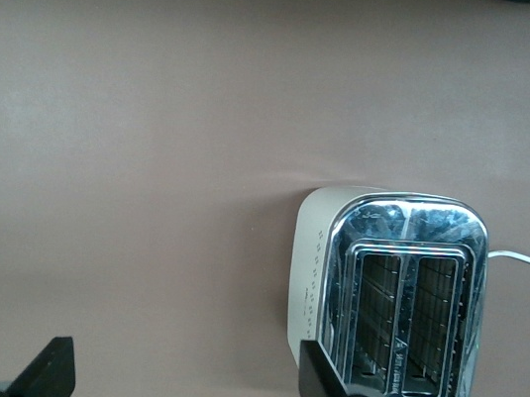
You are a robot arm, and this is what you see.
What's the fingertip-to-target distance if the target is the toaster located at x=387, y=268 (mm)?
Something like 278 millimetres.

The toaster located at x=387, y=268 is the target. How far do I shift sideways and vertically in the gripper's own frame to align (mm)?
It's 182 millimetres to the right and 24 millimetres down.

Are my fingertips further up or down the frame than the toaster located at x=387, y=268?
The fingertips are further down in the frame.

